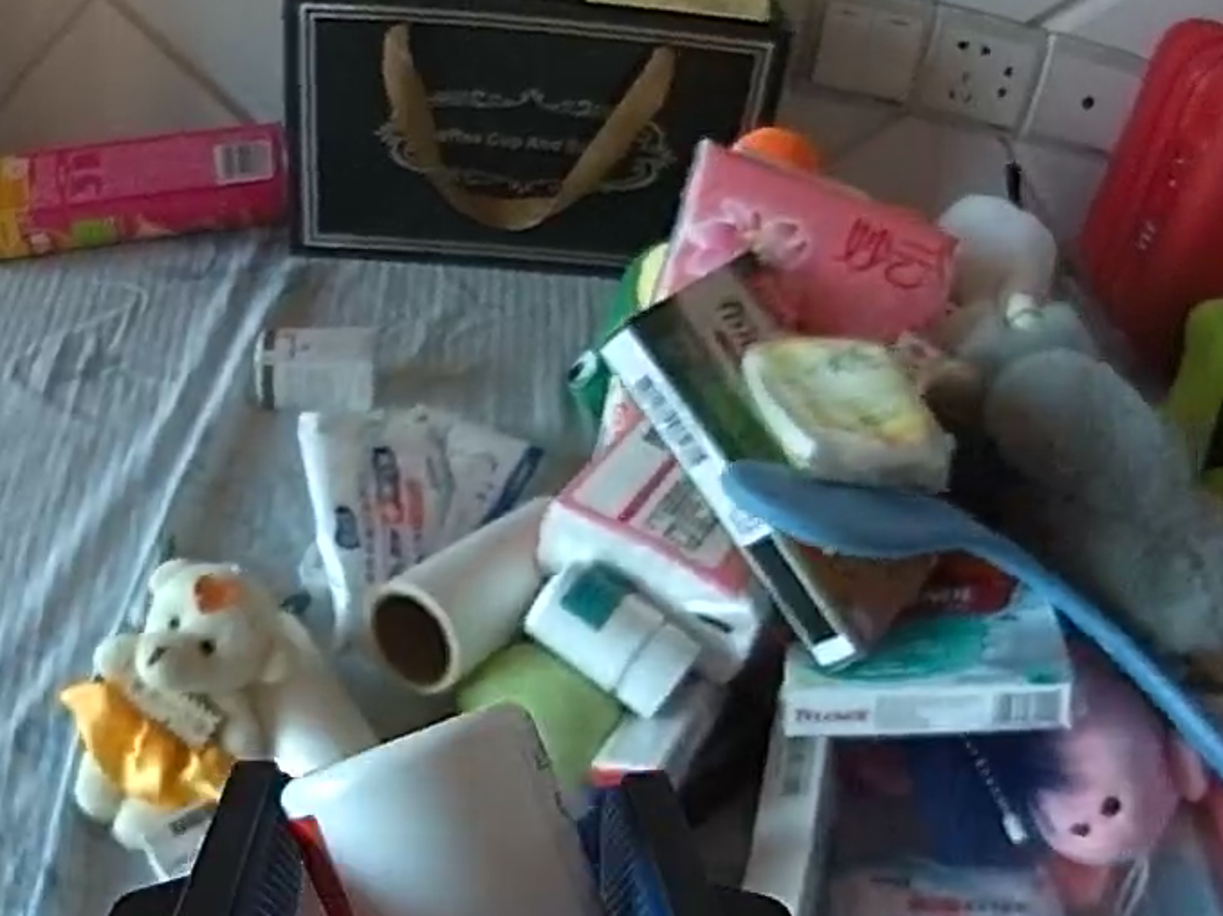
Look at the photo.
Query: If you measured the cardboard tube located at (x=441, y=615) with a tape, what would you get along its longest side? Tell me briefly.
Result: 72 millimetres end to end.
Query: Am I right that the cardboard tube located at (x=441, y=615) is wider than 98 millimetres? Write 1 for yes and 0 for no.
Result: 0
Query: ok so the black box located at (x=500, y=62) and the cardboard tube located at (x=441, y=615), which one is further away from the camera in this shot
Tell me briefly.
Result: The black box is deeper.
